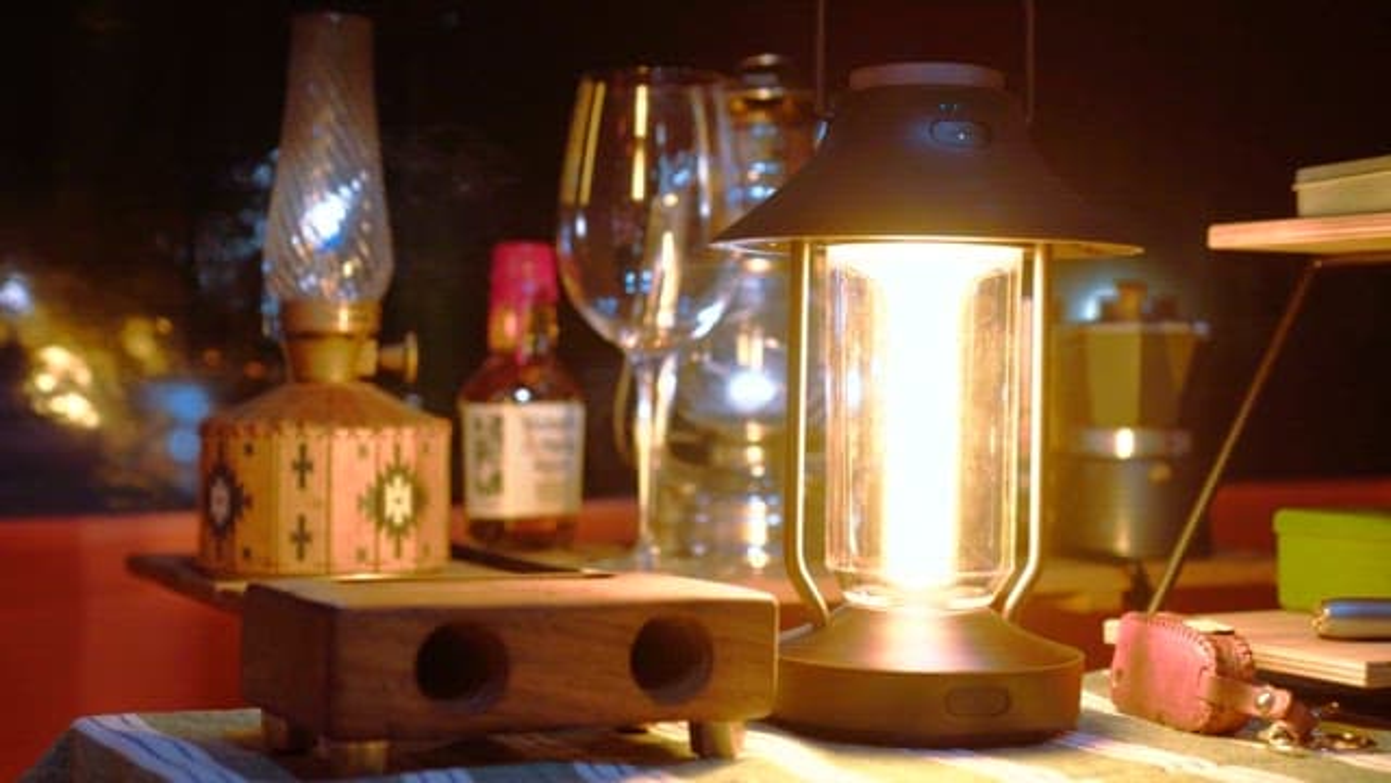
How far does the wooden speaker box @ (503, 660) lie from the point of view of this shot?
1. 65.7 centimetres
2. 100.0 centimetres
2. 100.0 centimetres

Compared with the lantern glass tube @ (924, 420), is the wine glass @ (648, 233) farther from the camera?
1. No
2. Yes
2. Yes

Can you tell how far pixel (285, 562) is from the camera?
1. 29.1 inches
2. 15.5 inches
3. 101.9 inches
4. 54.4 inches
4. 54.4 inches

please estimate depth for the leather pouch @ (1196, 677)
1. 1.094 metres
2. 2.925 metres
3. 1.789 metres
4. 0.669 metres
1. 1.094 metres

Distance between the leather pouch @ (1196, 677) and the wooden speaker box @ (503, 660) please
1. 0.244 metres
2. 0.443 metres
1. 0.244 metres

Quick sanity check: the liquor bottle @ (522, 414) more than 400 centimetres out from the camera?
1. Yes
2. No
2. No

